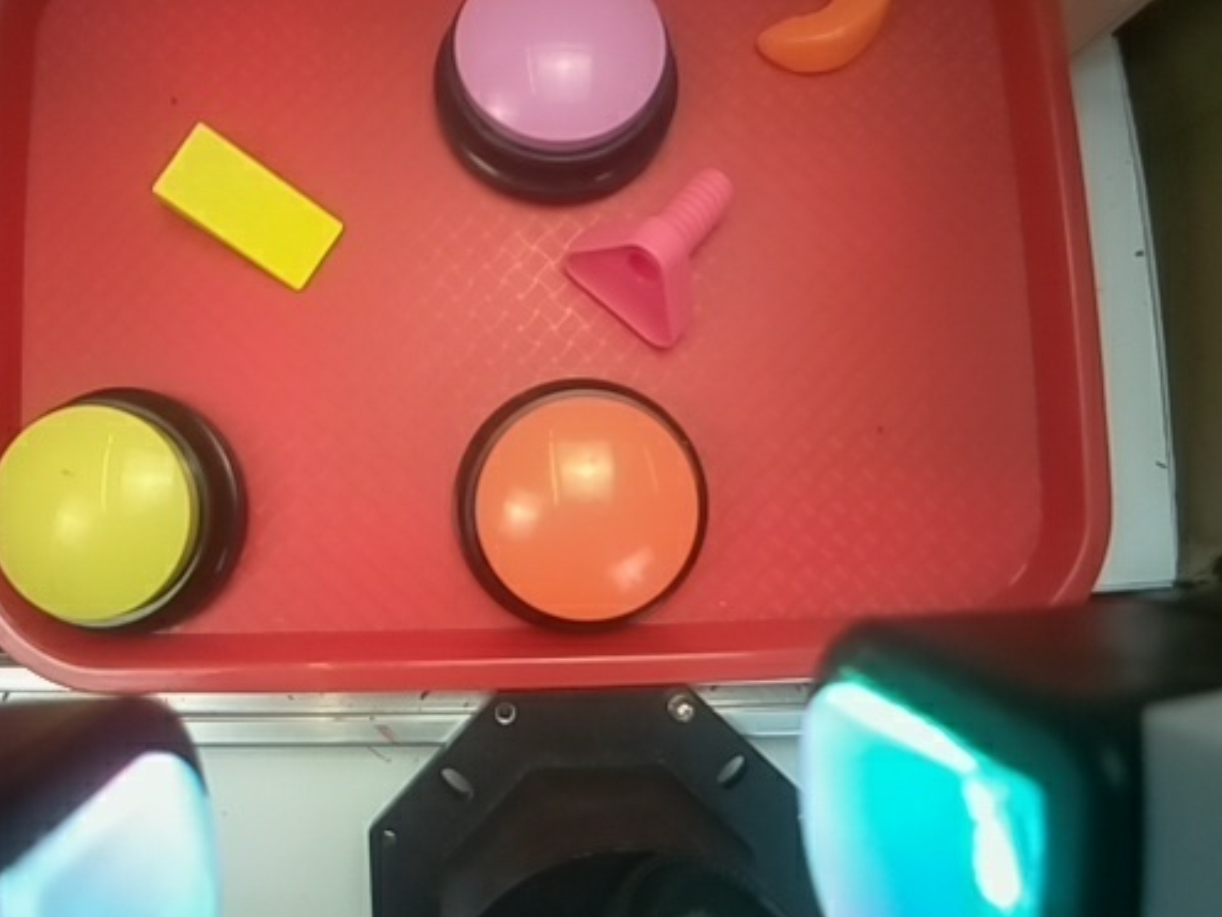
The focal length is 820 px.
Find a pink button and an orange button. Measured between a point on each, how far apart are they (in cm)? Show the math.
Pink button: at (560, 62), depth ≈ 26.2 cm
Orange button: at (582, 504), depth ≈ 25.1 cm
Difference in the image plane ≈ 14.3 cm
Depth difference = 26.2 − 25.1 = 1.1 cm
Straight-line distance = √(difference in the image plane² + depth difference²) = √(14.3² + 1.1²) = 14.3 cm
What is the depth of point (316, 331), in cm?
29.1
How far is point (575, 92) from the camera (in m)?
0.26
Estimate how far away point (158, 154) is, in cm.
29.6
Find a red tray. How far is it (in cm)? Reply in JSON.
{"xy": [1055, 225], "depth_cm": 28.8}
